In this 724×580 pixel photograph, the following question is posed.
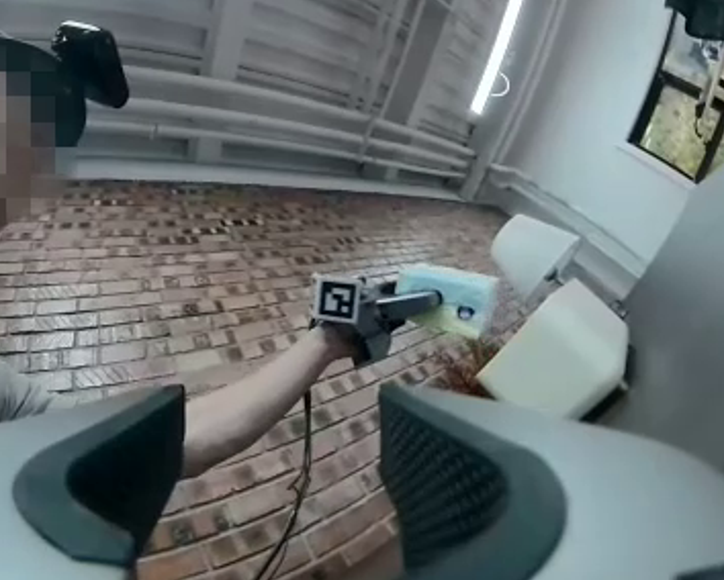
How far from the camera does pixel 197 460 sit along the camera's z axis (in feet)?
0.857

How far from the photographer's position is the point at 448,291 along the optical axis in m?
0.396

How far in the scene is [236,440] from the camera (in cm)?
28.5

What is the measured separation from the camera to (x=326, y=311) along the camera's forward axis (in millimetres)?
345

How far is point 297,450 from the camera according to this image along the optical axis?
2.072 feet
